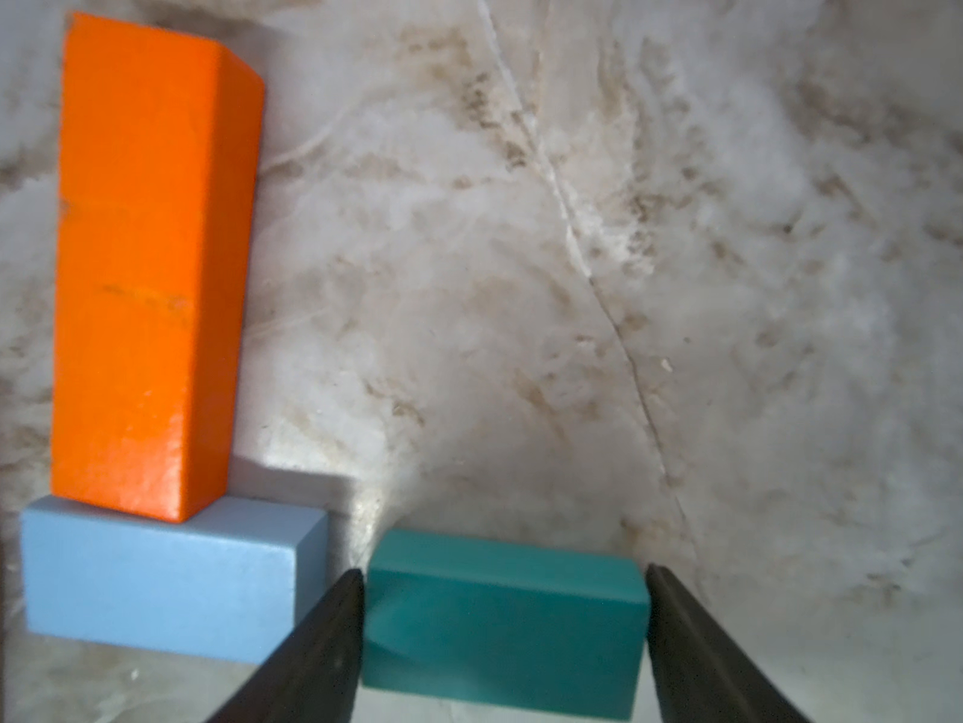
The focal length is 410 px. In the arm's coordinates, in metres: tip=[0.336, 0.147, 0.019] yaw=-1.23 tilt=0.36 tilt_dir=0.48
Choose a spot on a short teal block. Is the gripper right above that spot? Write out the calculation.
Short teal block: at (502, 620)
Where the gripper would land: (510, 590)
Error right in the picture ≈ -0.002 m
Error up in the picture ≈ 0.002 m
Picture right, in the arm's axes = (cos(yaw), sin(yaw)) = (cos(-1.23), sin(-1.23)) = (0.334, -0.942)
Picture up, in the arm's axes = (-sin(yaw), cos(yaw)) = (0.942, 0.334)
Move = error right * picture right + error up * picture up = -0.002 * (0.334, -0.942) + 0.002 * (0.942, 0.334) = (0.001, 0.003) m
New position = tip + move = (0.336, 0.147) + (0.001, 0.003) = (0.337, 0.150) m
Distance to move = sqrt(0.001^2 + 0.003^2) = 0.003 m
Lined up (within 0.02 m)? 0.003 < 0.02, so yes
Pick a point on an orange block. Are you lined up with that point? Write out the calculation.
Orange block: at (151, 270)
Where the gripper would land: (510, 590)
Error right in the picture ≈ -0.070 m
Error up in the picture ≈ 0.067 m
Picture right, in the arm's axes = (cos(yaw), sin(yaw)) = (cos(-1.23), sin(-1.23)) = (0.334, -0.942)
Picture up, in the arm's axes = (-sin(yaw), cos(yaw)) = (0.942, 0.334)
Move = error right * picture right + error up * picture up = -0.070 * (0.334, -0.942) + 0.067 * (0.942, 0.334) = (0.040, 0.088) m
New position = tip + move = (0.336, 0.147) + (0.040, 0.088) = (0.376, 0.235) m
Distance to move = sqrt(0.040^2 + 0.088^2) = 0.097 m
Lined up (within 0.02 m)? 0.097 >= 0.02, so no
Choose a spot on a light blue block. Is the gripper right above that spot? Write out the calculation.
Light blue block: at (164, 582)
Where the gripper would land: (510, 590)
Error right in the picture ≈ -0.073 m
Error up in the picture ≈ 0.007 m
Picture right, in the arm's axes = (cos(yaw), sin(yaw)) = (cos(-1.23), sin(-1.23)) = (0.334, -0.942)
Picture up, in the arm's axes = (-sin(yaw), cos(yaw)) = (0.942, 0.334)
Move = error right * picture right + error up * picture up = -0.073 * (0.334, -0.942) + 0.007 * (0.942, 0.334) = (-0.018, 0.071) m
New position = tip + move = (0.336, 0.147) + (-0.018, 0.071) = (0.318, 0.218) m
Distance to move = sqrt((-0.018)^2 + 0.071^2) = 0.073 m
Lined up (within 0.02 m)? 0.073 >= 0.02, so no
